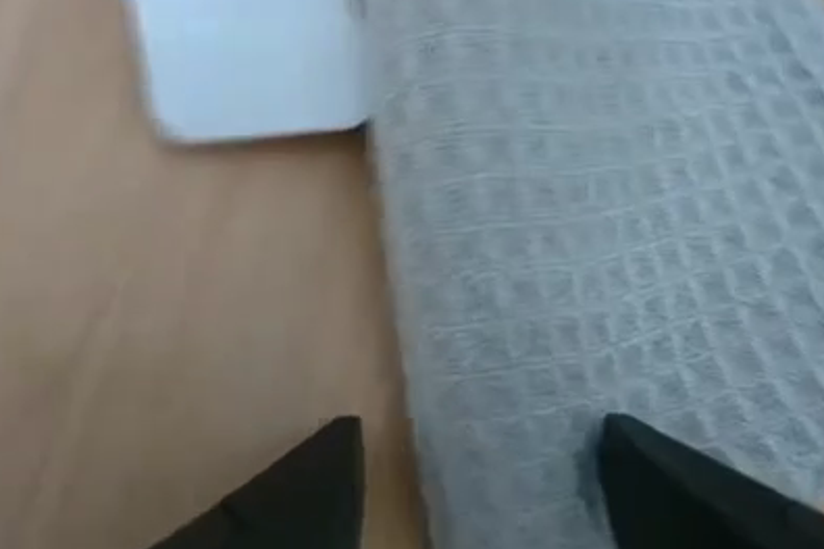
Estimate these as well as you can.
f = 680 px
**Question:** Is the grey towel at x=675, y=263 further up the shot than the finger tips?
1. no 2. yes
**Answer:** 2

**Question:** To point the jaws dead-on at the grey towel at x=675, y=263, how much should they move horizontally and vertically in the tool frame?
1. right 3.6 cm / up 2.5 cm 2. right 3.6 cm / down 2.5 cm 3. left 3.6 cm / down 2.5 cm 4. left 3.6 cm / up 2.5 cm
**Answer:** 1

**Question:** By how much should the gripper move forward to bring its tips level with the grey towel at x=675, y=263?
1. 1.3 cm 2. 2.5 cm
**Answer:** 2

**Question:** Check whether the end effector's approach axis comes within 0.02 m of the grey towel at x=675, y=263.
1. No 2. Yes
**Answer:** 1

